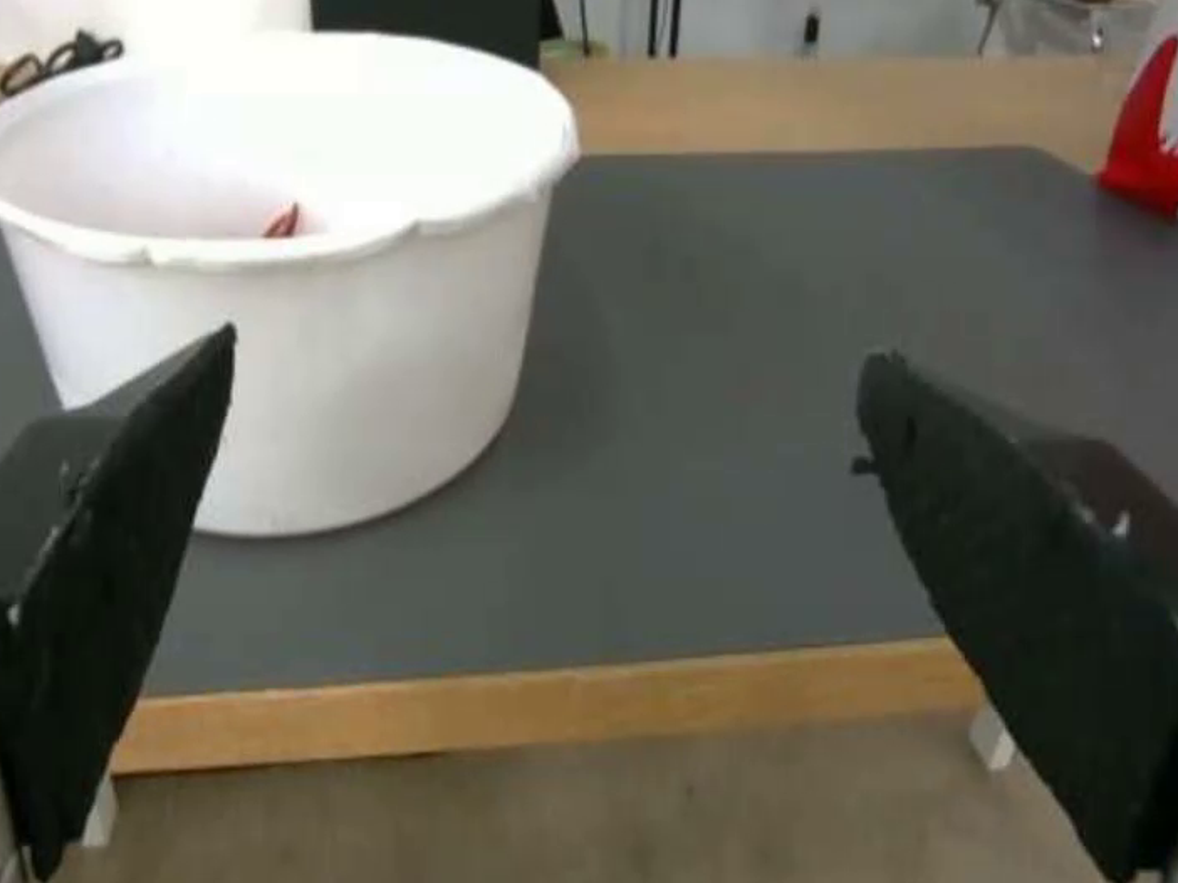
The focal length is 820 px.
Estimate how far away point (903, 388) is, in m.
0.11
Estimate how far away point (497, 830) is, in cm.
111.0
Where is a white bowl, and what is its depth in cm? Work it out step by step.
Position in the image: (131, 180)
Edge pixels: (247, 38), (338, 527)
Size in pixels = sqrt((338 - 247)**2 + (527 - 38)**2) = 497 px
Real size ~ 22.0 cm
Depth = focal length * real size / size in pixels = 820 * 22.0 / 497 = 36.3 cm
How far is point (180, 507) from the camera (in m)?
0.11
